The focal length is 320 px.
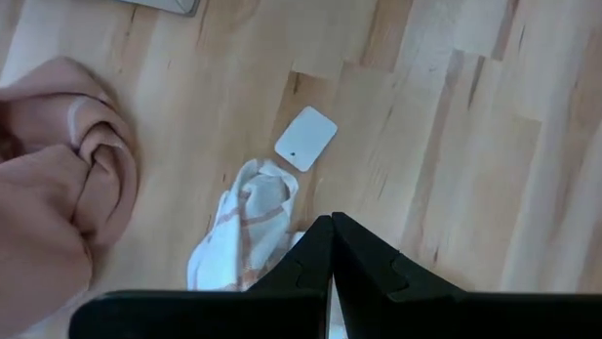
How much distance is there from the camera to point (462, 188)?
26.4cm

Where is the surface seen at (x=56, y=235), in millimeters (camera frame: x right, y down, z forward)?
(-186, 51, 240)

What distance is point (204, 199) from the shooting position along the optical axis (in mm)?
280

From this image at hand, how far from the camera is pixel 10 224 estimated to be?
0.219 metres

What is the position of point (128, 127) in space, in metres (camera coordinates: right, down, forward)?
(-0.156, -0.038, 0.287)

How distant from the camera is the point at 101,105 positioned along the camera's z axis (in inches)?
10.45

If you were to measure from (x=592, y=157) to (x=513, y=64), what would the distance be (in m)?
0.101

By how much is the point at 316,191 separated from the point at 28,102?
0.244 m

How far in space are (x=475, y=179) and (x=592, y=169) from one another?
0.096 meters

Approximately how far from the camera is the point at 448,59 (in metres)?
0.270

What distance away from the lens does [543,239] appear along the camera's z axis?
0.844ft

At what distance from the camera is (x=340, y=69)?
276 millimetres

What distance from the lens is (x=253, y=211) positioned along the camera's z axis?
0.247 meters

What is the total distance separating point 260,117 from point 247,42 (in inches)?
2.72

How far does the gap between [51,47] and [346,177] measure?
30.0 centimetres

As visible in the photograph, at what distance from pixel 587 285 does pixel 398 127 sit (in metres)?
0.202

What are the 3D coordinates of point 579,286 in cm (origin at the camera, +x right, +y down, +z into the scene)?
(23.0, 9.7, 25.4)

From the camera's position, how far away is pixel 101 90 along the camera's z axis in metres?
0.278
